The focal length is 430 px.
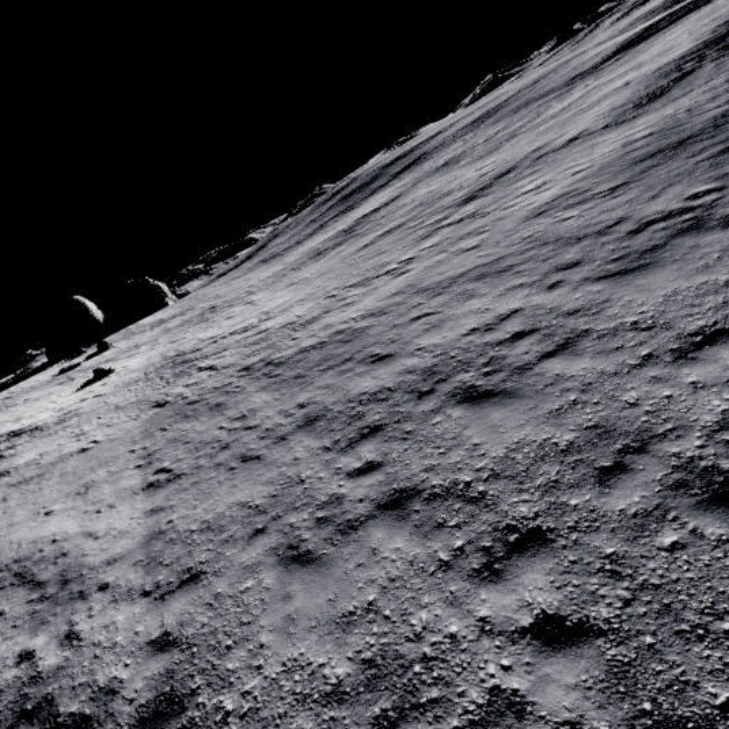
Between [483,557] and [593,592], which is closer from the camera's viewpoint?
[593,592]

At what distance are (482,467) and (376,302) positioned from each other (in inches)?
411

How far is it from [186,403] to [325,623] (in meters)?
12.4

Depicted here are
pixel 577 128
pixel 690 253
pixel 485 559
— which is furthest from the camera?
pixel 577 128

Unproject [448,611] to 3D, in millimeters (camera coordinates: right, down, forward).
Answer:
(967, 2805, 4911)

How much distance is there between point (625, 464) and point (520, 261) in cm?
808

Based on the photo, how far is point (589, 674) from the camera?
3778 millimetres

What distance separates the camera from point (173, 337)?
36.3 metres

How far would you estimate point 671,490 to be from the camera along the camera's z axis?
4651 mm

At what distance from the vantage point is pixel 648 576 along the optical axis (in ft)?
13.5

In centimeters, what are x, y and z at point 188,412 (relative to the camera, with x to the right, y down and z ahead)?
(-608, 163, 1536)

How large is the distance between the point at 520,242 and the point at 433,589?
11129 millimetres

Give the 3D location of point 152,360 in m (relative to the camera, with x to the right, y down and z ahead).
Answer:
(-13.78, -0.30, 29.04)

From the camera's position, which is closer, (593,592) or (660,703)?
(660,703)

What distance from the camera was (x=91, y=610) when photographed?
8266 millimetres

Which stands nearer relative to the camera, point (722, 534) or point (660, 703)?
point (660, 703)

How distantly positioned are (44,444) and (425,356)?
18.2 meters

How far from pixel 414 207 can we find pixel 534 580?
101 feet

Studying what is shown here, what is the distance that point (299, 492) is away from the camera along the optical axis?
27.1 ft

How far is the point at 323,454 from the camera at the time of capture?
29.4ft

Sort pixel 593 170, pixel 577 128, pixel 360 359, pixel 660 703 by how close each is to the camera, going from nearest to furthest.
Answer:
pixel 660 703 < pixel 360 359 < pixel 593 170 < pixel 577 128

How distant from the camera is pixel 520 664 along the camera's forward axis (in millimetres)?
4121

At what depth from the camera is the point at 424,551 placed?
5.74m
